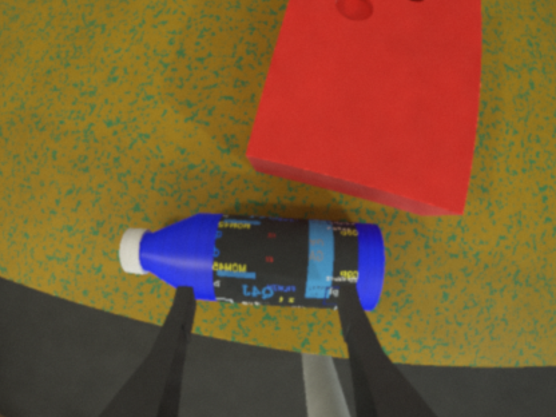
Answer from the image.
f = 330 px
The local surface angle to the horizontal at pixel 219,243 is 24 deg.
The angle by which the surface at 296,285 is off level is 20 deg.
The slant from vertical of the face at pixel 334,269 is 87 deg.
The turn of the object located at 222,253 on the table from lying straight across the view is 3 deg.
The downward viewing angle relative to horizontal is 88 deg.
